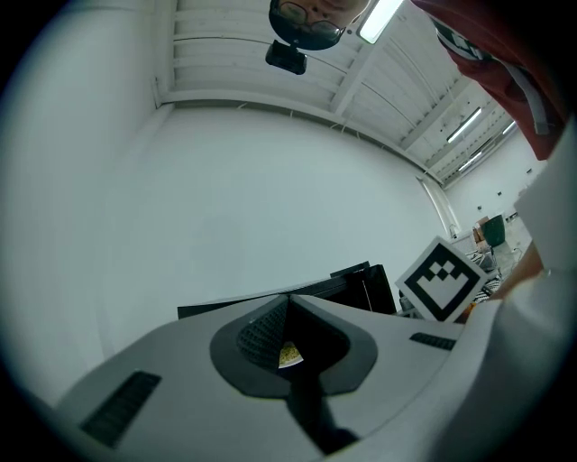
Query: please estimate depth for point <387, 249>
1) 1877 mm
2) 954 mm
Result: 2
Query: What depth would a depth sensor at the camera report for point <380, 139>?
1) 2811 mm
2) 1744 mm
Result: 2
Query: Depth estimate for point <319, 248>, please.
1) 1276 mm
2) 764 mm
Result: 2
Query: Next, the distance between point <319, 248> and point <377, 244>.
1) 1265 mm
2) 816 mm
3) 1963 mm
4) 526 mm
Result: 4
